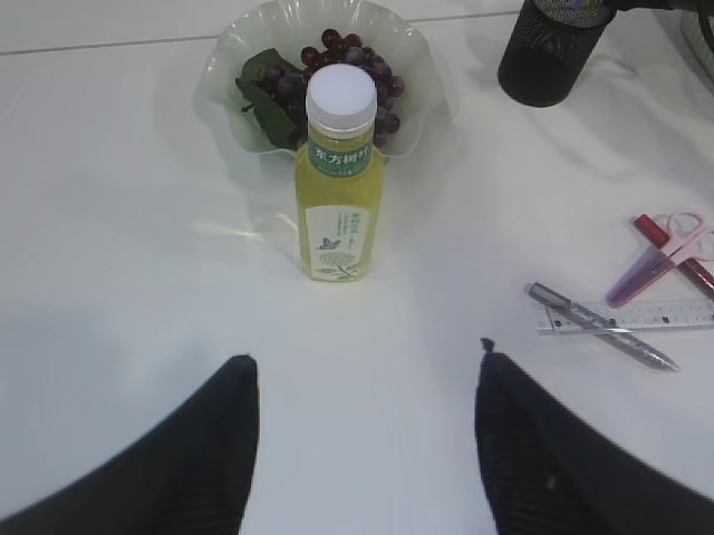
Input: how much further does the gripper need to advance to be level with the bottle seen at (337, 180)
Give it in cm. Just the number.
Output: 24.0
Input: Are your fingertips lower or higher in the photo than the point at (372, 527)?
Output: higher
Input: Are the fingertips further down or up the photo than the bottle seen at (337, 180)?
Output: down
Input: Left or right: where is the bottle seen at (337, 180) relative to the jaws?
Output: left
